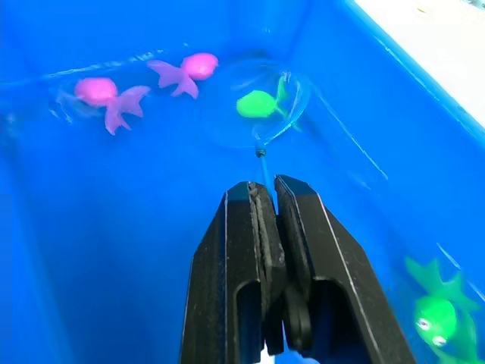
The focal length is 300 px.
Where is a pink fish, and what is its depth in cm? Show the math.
Pixel: (98, 91)
Endpoints: (82, 100), (142, 113)
Apparent size = √((142 - 82)² + (113 - 100)²) = 61 px
Actual size ≈ 3.6 cm
Distance from the camera = focal length · actual size / apparent size = 300 · 3.6 / 61 = 17.7 cm
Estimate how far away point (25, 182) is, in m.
0.149
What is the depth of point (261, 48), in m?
0.210
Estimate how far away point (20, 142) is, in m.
0.160
